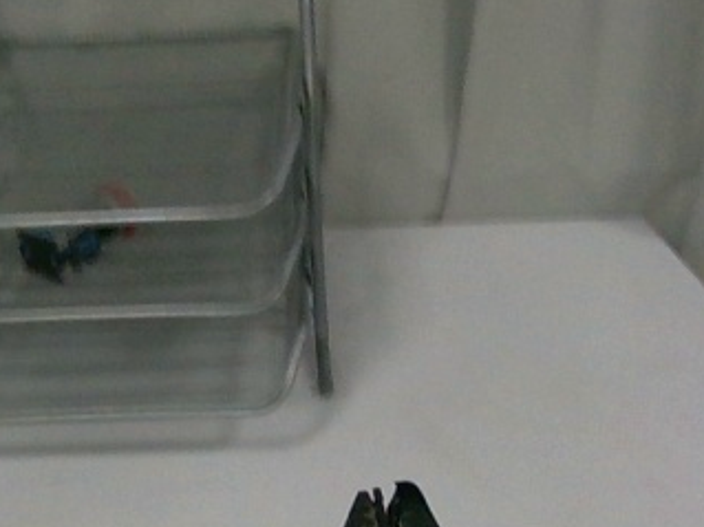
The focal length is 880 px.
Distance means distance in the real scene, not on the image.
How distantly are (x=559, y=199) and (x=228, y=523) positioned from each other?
0.461 meters

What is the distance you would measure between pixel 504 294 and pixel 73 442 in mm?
350

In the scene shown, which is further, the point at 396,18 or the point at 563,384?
the point at 396,18

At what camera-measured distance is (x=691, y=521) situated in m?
0.485

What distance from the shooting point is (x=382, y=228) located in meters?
0.806

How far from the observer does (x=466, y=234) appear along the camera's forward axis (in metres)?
0.794

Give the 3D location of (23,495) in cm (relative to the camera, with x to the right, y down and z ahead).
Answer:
(-19.1, 13.5, 49.1)

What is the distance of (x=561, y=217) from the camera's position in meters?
0.817

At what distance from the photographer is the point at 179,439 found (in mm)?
538

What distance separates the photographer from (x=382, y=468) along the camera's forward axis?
0.517 meters

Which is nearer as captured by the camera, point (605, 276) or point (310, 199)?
point (310, 199)

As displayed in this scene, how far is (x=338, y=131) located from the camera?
2.467 ft

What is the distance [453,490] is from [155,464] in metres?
0.177

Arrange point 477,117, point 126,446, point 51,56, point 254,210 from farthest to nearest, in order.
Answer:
1. point 477,117
2. point 51,56
3. point 126,446
4. point 254,210

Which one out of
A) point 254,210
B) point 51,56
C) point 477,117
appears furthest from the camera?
point 477,117

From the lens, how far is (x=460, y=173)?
0.780m

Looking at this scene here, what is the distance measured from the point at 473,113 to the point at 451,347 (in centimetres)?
22.0

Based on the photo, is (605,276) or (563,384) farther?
(605,276)

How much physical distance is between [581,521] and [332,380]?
7.40 inches

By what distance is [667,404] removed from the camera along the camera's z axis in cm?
57.8

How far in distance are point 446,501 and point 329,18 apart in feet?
1.277

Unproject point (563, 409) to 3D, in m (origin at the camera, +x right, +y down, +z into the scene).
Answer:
(0.135, 0.094, 0.574)

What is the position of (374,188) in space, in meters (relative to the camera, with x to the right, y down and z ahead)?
(0.018, -0.065, 0.784)
